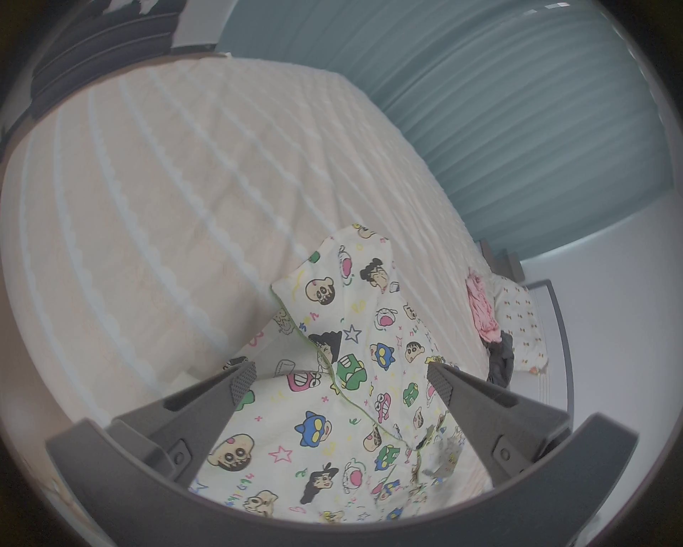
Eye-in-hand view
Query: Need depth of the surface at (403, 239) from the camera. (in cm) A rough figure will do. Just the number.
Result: 45
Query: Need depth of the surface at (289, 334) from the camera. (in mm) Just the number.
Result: 205
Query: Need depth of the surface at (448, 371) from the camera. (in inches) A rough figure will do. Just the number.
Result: 3
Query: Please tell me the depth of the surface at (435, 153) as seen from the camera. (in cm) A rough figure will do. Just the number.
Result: 105
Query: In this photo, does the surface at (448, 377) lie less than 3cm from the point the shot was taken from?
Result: no
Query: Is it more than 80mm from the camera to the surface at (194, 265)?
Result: yes
